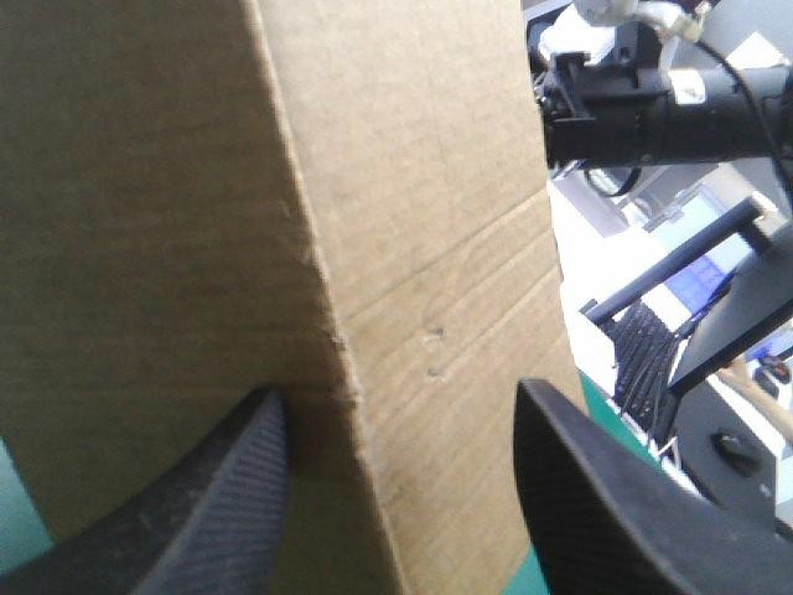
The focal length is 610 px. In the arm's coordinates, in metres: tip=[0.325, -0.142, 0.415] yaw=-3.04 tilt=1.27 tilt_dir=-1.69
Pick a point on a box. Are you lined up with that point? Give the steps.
Box: at (281, 192)
Where the gripper would land, going straight down: (388, 437)
Offset right in the picture ≈ -0.040 m
Offset up in the picture ≈ 0.018 m
Picture right, in the arm's axes = (cos(yaw), sin(yaw)) = (cos(-3.04), sin(-3.04)) = (-0.995, -0.101)
Picture up, in the arm's axes = (-sin(yaw), cos(yaw)) = (0.101, -0.995)
Move = offset right · picture right + offset up · picture up = -0.040 · (-0.995, -0.101) + 0.018 · (0.101, -0.995) = (0.042, -0.014) m
New position = tip + move = (0.325, -0.142) + (0.042, -0.014) = (0.367, -0.156) m
Length of the move = √(0.042² + (-0.014)²) = 0.044 m
Lined up (within 0.02 m)? 0.044 ≥ 0.02, so no
